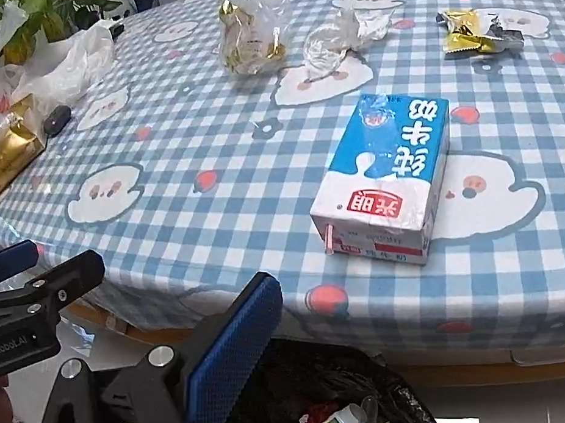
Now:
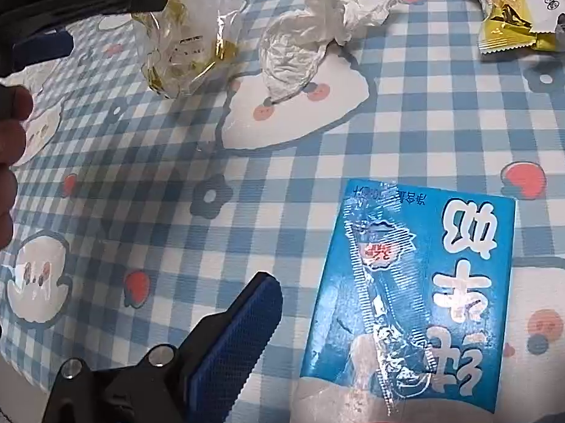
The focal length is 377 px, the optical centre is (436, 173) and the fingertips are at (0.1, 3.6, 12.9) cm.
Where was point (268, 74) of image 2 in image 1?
[308, 63]
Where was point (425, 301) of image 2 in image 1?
[397, 137]
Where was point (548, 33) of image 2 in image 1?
[487, 39]
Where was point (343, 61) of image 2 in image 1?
[356, 60]
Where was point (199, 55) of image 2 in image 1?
[258, 52]
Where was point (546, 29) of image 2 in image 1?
[486, 37]
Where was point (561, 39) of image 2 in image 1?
[496, 43]
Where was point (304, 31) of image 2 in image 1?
[333, 39]
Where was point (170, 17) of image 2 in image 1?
[246, 22]
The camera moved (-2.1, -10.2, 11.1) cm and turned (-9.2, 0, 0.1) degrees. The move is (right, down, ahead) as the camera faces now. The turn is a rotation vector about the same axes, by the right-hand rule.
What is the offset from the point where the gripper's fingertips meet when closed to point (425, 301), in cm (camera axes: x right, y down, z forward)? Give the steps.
Match in image 1: (397, 137)
Lens distortion: small
With the camera's turn undone = (397, 137) rotated by (9.2, 0, -0.1) degrees = (396, 74)
Disparity in y = 74 - 301 = -227 px
Pixels from centre = 74 - 173 = -99 px
Depth = (focal length * move down - pixels from centre * move ahead) / disparity = (377 * (-10.2) - (-99) * 11.1) / (-227) = (-3845.4 - (-1098.9)) / (-227) = -2746.5 / (-227) = 12.1 cm
Right of the camera ~ -0.4 cm
Down from the camera ~ 4.3 cm
From the fingertips = (right, down, depth) - fingertips = (-0.4, 4.3, 12.1) - (0.1, 3.6, 12.9) = (-0.5, 0.7, -0.8) cm
Between the fingers? yes
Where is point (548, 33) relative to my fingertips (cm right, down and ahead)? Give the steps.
Match in image 1: (487, 39)
Lens distortion: large, but it mostly cancels out here
With the camera's turn undone = (487, 39) rotated by (9.2, 0, -0.1) degrees = (491, -34)
Disparity in y = -34 - 33 = -67 px
Pixels from centre = -34 - 173 = -207 px
Depth = (focal length * move down - pixels from centre * move ahead) / disparity = (377 * (-10.2) - (-207) * 11.1) / (-67) = (-3845.4 - (-2297.7)) / (-67) = -1547.7 / (-67) = 23.1 cm
Right of the camera ~ 7.4 cm
Down from the camera ~ -9.4 cm
From the fingertips = (right, down, depth) - fingertips = (7.4, -9.4, 23.1) - (0.1, 3.6, 12.9) = (7.3, -13.0, 10.2) cm
Between the fingers? no
